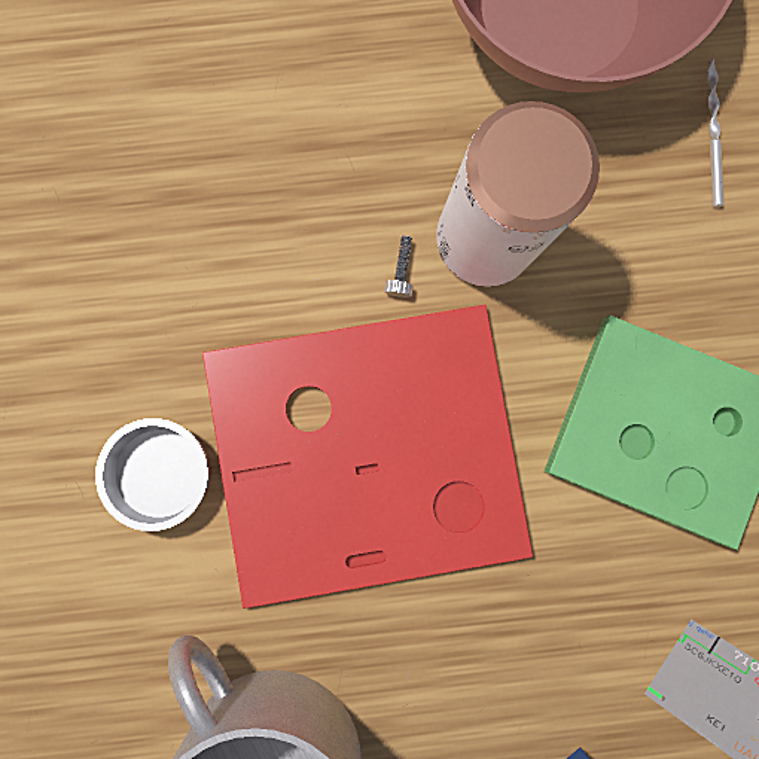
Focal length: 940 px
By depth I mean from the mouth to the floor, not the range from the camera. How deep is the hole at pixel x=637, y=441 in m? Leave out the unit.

0.006

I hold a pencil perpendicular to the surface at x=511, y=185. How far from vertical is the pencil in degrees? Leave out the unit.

0

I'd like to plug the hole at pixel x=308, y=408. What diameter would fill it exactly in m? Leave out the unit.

0.024

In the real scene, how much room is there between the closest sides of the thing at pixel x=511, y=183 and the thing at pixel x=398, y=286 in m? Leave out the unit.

0.013

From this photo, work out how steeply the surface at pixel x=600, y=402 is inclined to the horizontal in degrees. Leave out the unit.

0

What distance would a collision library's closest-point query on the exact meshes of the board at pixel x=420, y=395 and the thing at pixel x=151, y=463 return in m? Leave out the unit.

0.005

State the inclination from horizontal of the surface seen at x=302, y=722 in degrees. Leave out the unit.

90

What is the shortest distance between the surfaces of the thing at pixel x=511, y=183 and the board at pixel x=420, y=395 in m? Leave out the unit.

0.010

